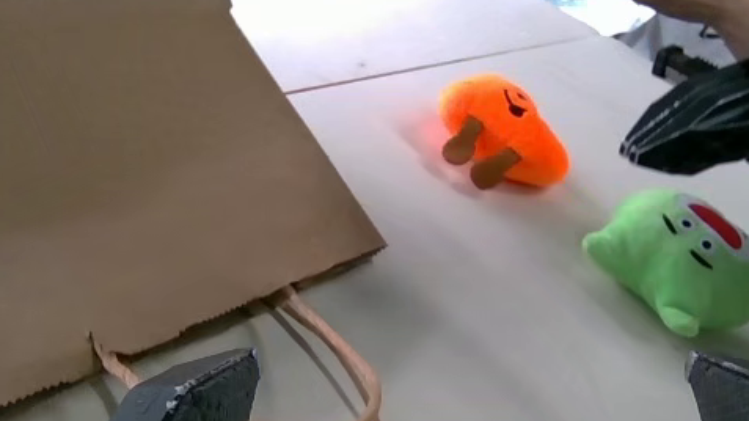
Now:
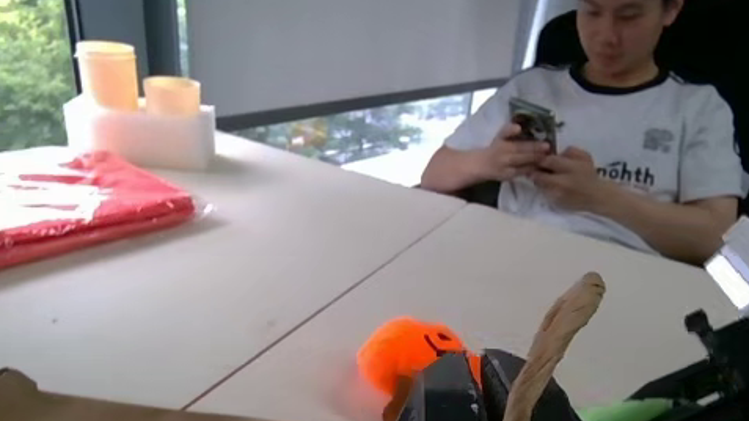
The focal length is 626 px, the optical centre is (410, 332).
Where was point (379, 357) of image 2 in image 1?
[456, 95]
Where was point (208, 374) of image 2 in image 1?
[303, 79]
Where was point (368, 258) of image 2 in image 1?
[482, 43]
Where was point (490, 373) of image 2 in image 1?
on the gripper
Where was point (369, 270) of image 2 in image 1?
[479, 52]
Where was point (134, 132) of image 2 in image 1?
out of view
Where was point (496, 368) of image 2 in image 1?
on the gripper
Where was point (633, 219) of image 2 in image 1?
out of view
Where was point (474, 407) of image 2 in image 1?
on the gripper
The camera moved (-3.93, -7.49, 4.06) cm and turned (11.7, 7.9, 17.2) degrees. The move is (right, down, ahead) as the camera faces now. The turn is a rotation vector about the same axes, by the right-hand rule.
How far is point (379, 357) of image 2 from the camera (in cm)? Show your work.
Match in image 1: (456, 95)
Lens distortion: small
Corrected for the turn = (456, 95) rotated by (-11.7, -7.9, -17.2) degrees = (320, 240)
Disparity in y = 240 − 357 = -117 px
Pixels from centre = 240 − 332 = -92 px
Depth = (focal length × move down − pixels from centre × move ahead) / disparity = (626 × (-7.49) − (-92) × 4.06) / (-117) = (-4688.74 − (-373.52)) / (-117) = -4315.22 / (-117) = 36.9 cm
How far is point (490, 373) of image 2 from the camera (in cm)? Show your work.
Match in image 1: it moves with the camera, so can't triangulate
Depth by eye ≈ 8.4 cm
